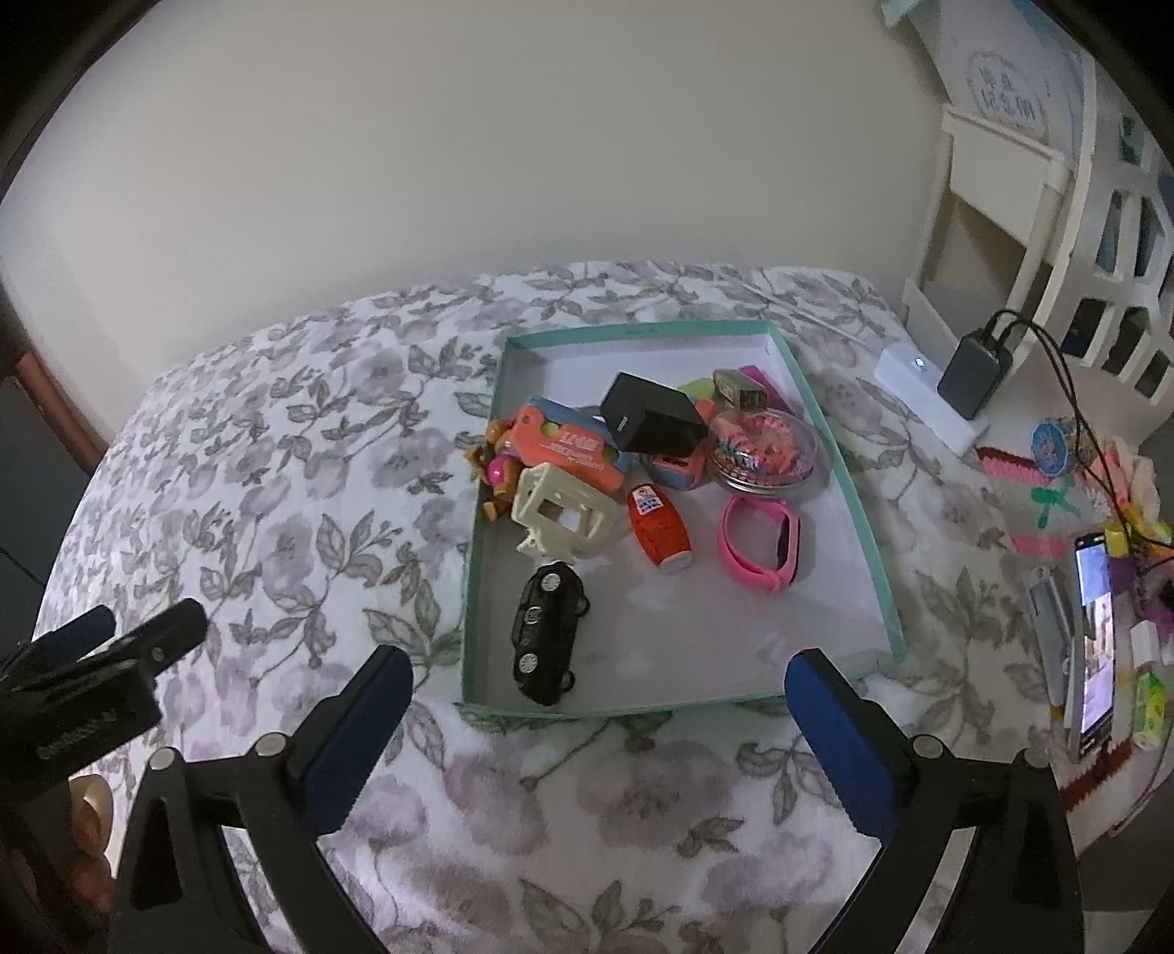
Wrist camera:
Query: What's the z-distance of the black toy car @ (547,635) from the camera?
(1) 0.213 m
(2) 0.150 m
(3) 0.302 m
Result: 1
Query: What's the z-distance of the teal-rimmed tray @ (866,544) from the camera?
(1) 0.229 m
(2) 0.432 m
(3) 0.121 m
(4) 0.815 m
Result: 1
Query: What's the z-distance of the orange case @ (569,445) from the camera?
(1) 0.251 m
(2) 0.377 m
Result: 1
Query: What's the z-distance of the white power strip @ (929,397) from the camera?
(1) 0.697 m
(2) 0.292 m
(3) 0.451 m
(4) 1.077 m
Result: 2
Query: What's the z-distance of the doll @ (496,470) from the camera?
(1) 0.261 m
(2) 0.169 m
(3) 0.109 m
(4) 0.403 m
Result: 1
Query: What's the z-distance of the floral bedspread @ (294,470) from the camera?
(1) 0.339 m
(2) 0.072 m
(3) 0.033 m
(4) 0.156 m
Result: 1
